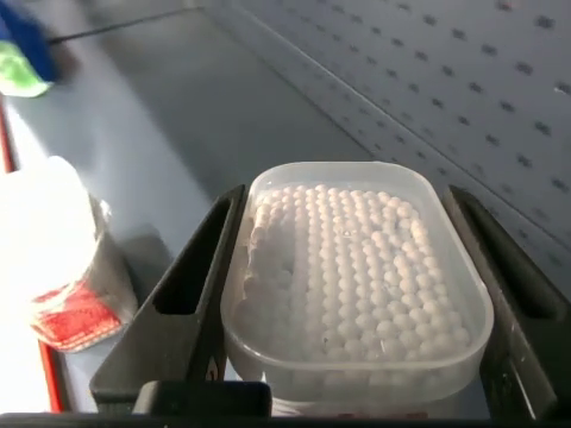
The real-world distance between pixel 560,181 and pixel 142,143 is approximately 374 mm.
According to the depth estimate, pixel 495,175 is 267 mm from the camera.
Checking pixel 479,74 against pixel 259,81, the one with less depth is pixel 479,74.
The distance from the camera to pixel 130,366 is 78 mm.
